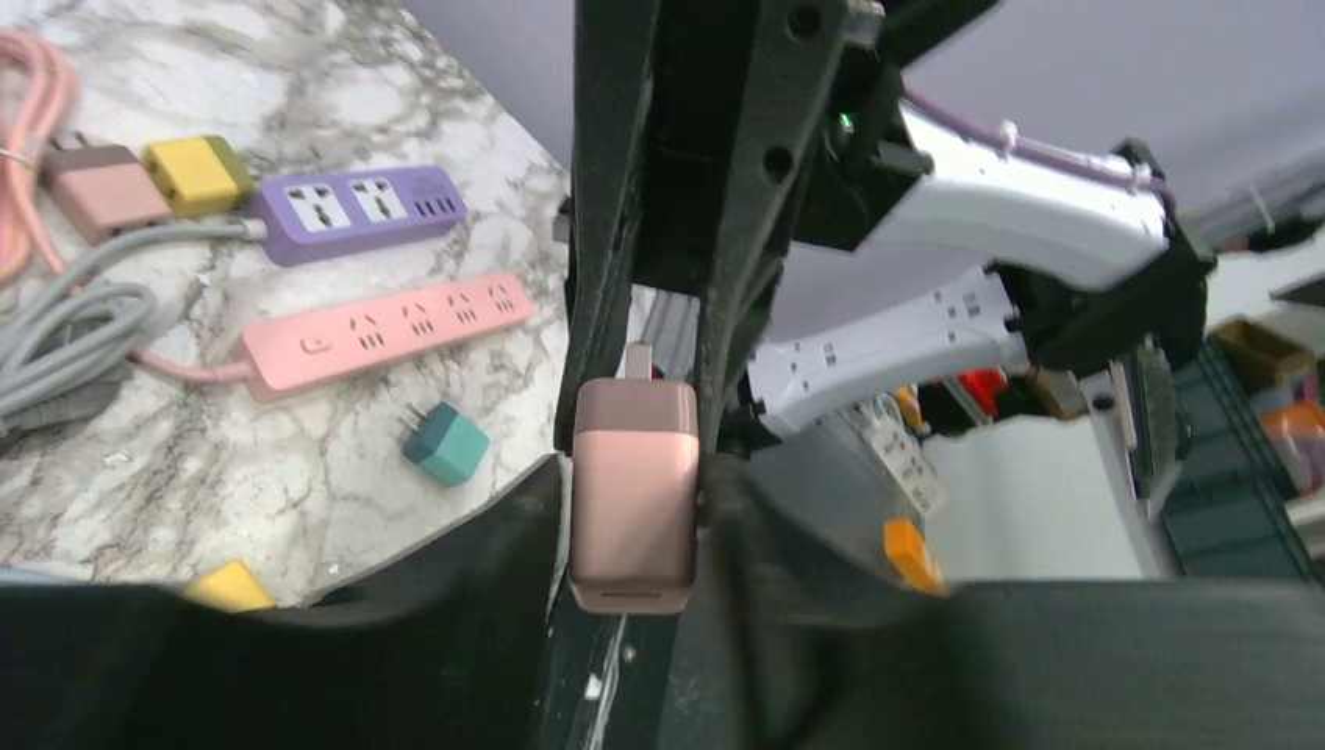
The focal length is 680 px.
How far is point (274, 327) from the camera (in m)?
0.401
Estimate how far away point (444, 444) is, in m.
0.456
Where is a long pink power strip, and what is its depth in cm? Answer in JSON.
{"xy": [305, 350], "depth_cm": 40.9}
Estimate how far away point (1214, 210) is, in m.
0.652
